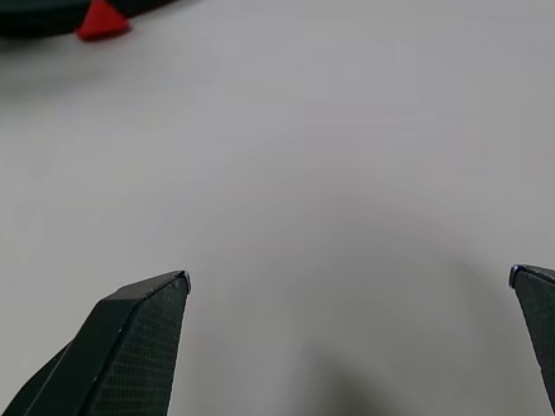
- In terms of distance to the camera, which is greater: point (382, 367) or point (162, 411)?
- point (382, 367)
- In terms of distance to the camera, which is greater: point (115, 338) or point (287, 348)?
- point (287, 348)
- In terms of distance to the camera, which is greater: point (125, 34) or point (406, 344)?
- point (125, 34)
